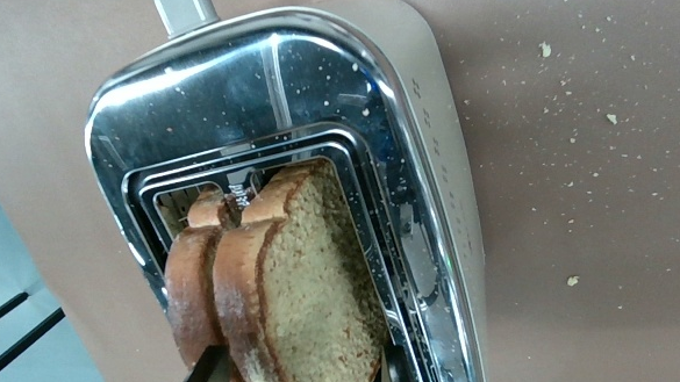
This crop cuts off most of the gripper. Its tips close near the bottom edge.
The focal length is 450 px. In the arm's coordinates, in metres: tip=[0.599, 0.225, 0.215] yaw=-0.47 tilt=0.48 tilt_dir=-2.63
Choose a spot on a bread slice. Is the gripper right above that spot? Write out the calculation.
Bread slice: pixel (296, 301)
Spot straight below the gripper: (318, 333)
Gap right in the image ≈ -0.008 m
Gap up in the image ≈ 0.015 m
Image right, in the arm's axes = (cos(yaw), sin(yaw)) = (cos(-0.47), sin(-0.47)) = (0.892, -0.453)
Image up, in the arm's axes = (-sin(yaw), cos(yaw)) = (0.453, 0.892)
Move = gap right × image right + gap up × image up = -0.008 × (0.892, -0.453) + 0.015 × (0.453, 0.892) = (0.000, 0.017) m
Target = tip + move = (0.599, 0.225) + (0.000, 0.017) = (0.599, 0.242) m
Length of the move = √(0.000² + 0.017²) = 0.017 m
Lined up (within 0.02 m)? 0.017 < 0.02, so yes
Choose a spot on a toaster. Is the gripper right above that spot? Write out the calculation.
Toaster: pixel (337, 80)
Spot straight below the gripper: (318, 333)
Gap right in the image ≈ 0.003 m
Gap up in the image ≈ 0.094 m
Image right, in the arm's axes = (cos(yaw), sin(yaw)) = (cos(-0.47), sin(-0.47)) = (0.892, -0.453)
Image up, in the arm's axes = (-sin(yaw), cos(yaw)) = (0.453, 0.892)
Move = gap right × image right + gap up × image up = 0.003 × (0.892, -0.453) + 0.094 × (0.453, 0.892) = (0.045, 0.082) m
Target = tip + move = (0.599, 0.225) + (0.045, 0.082) = (0.644, 0.307) m
Length of the move = √(0.045² + 0.082²) = 0.094 m
Lined up (within 0.02 m)? 0.094 ≥ 0.02, so no
